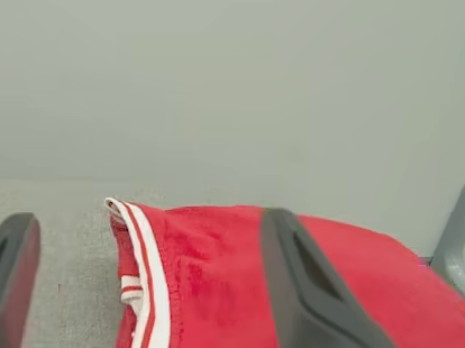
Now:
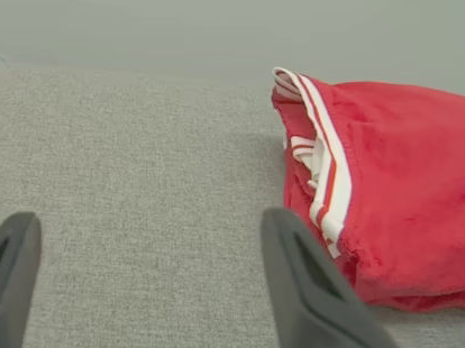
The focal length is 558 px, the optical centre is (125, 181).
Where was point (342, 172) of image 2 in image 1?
[160, 327]
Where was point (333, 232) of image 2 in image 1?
out of view
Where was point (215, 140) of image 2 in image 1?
[53, 273]
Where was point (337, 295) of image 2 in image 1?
on the gripper
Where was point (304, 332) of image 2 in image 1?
on the gripper
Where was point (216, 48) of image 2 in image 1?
[103, 133]
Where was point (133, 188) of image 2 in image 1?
out of view
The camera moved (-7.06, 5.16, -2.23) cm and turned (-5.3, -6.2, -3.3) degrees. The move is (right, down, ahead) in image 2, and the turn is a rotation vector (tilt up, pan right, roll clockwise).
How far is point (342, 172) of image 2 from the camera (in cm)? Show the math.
Same point in image 1: (160, 327)
Lens distortion: small
With the camera's turn undone = (160, 327) rotated by (5.3, 6.2, 3.3) degrees = (213, 278)
Parallax in x = 213 - 342 = -129 px
Pixels from centre = 213 - 125 = 88 px
Depth = (focal length * move right - pixels from centre * move ahead) / parallax = (558 * (-7.06) - 88 * (-2.23)) / (-129) = (-3939.48 - (-196.24)) / (-129) = -3743.24 / (-129) = 29.0 cm
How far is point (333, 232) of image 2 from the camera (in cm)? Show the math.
Same point in image 1: out of view, so can't triangulate
Depth: about 24.9 cm
